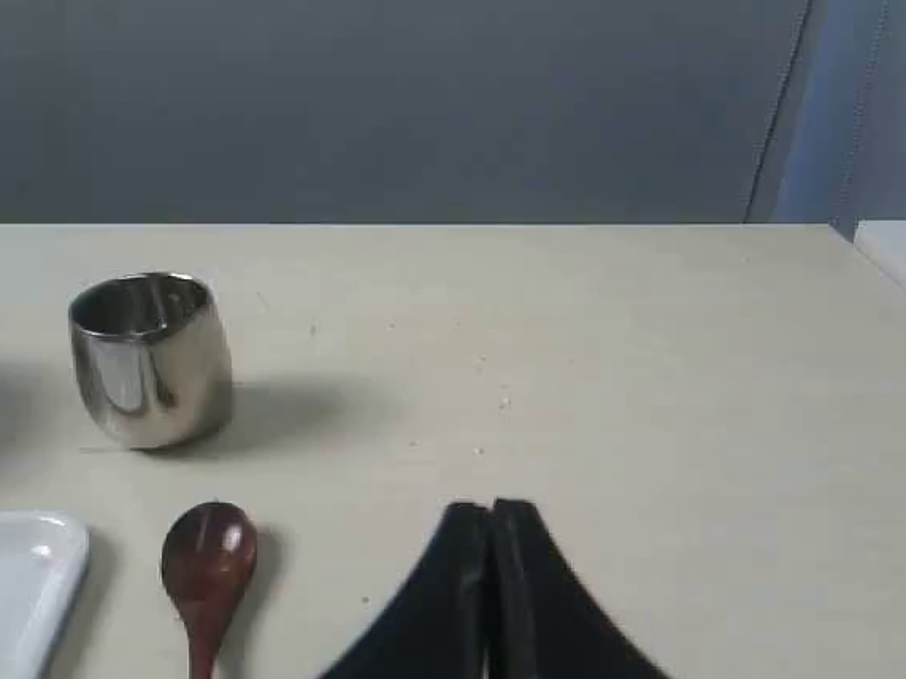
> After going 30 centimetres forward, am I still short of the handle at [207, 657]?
no
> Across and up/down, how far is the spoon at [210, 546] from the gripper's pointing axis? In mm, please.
left by 120 millimetres, down by 126 millimetres
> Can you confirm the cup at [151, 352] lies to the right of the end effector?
no
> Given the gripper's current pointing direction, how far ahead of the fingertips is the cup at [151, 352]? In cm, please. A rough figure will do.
25 centimetres
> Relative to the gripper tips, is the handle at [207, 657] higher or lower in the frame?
lower
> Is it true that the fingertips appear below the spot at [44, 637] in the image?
no
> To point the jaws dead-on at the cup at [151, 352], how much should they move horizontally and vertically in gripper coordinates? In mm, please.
left by 160 millimetres, down by 61 millimetres
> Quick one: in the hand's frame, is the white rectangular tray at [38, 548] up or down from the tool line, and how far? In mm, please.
down by 134 millimetres
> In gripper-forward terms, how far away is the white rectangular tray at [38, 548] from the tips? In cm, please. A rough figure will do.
20 centimetres
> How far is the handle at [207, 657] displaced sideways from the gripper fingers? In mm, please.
left by 108 millimetres
